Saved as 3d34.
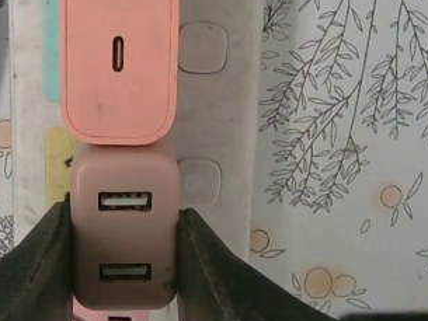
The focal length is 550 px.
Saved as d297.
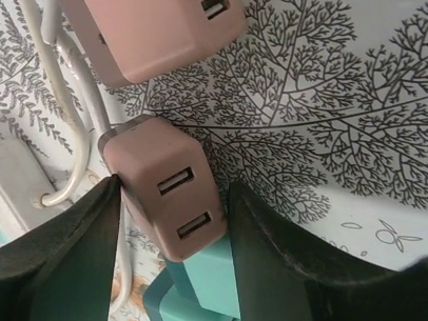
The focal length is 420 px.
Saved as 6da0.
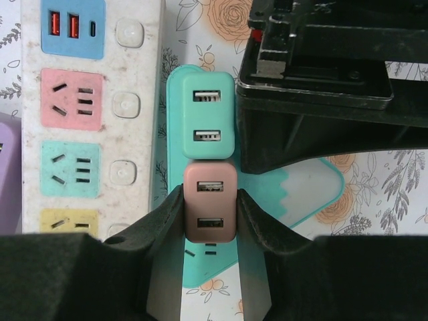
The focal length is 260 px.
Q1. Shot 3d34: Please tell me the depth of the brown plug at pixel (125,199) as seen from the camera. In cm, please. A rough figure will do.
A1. 13 cm.

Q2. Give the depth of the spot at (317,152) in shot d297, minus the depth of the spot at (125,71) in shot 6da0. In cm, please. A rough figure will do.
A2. -2 cm.

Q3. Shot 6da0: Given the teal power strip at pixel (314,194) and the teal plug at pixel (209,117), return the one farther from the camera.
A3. The teal power strip.

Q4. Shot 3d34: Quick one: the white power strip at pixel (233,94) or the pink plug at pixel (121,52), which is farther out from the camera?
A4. The white power strip.

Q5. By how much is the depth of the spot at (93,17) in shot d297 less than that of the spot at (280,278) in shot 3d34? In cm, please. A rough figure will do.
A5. 11 cm.

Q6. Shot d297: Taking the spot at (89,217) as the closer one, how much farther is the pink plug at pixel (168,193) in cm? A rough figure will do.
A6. 3 cm.

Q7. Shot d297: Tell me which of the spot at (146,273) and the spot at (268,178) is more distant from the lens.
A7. The spot at (146,273).

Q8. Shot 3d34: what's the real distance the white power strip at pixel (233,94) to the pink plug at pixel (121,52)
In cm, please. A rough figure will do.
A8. 6 cm.

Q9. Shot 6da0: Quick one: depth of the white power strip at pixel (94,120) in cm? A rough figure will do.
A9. 16 cm.

